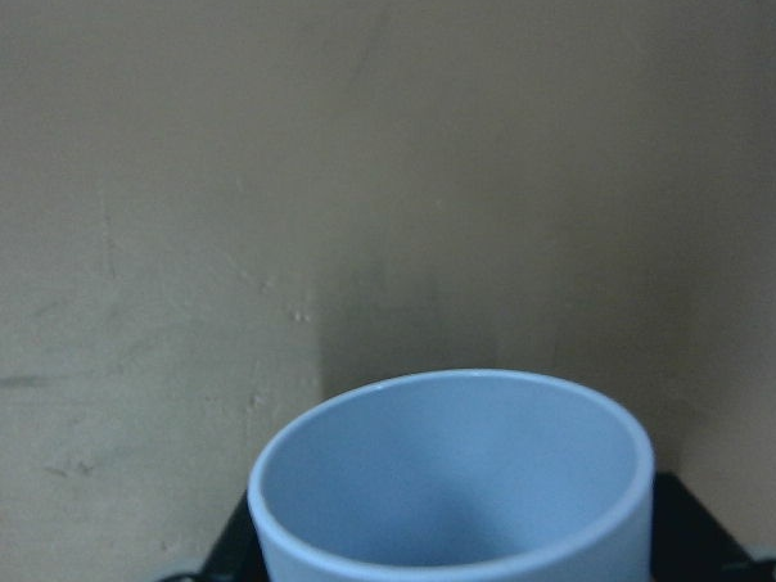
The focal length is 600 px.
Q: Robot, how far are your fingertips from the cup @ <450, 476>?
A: 0.7 cm
